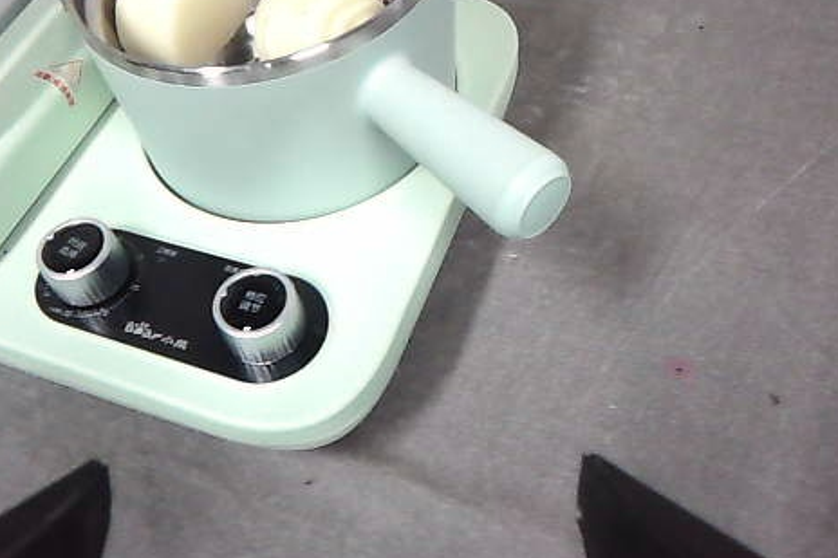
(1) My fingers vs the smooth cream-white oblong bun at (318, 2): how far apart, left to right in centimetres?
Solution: left 1.0 centimetres
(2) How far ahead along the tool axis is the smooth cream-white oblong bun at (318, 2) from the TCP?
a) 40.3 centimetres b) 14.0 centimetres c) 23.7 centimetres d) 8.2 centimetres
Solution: c) 23.7 centimetres
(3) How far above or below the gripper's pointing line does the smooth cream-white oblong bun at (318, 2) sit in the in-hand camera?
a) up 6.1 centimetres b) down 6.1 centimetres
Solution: a) up 6.1 centimetres
